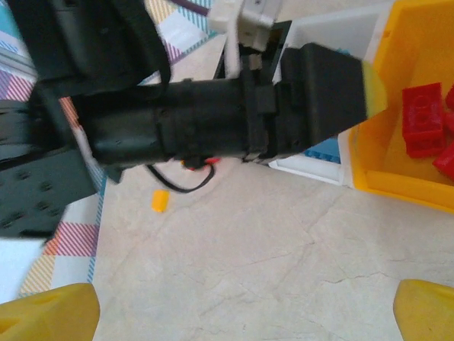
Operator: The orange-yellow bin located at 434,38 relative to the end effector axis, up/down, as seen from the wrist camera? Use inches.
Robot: Up by 2.8 inches
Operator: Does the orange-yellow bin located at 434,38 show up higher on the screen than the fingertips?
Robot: Yes
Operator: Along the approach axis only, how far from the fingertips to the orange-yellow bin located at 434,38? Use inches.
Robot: 10.3 inches
